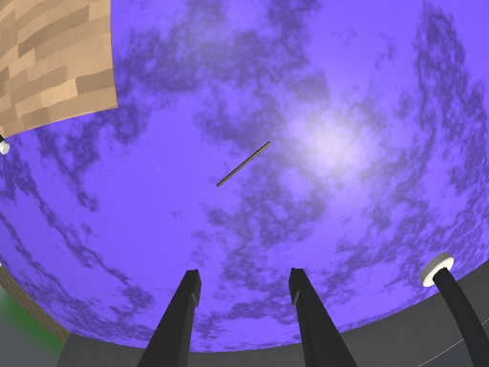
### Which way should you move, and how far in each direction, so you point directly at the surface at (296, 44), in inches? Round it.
right by 2 inches and up by 6 inches

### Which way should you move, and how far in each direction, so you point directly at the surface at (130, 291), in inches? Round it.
left by 8 inches and down by 8 inches

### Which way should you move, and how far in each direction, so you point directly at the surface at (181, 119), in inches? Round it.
left by 2 inches and up by 3 inches

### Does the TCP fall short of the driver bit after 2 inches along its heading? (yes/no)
yes

